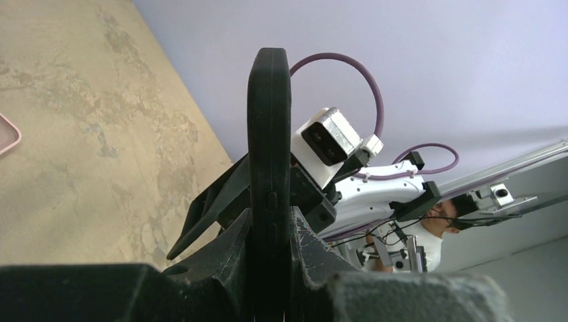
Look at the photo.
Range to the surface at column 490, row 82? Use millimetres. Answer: Roughly 700 mm.
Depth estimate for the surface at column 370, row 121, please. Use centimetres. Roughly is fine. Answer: Roughly 76 cm.
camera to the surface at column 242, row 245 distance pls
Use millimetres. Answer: Roughly 92 mm.
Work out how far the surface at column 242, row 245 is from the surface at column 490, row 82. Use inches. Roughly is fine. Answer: Roughly 33 in.
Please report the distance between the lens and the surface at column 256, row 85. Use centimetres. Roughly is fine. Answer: Roughly 8 cm.
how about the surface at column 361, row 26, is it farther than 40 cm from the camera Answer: Yes.
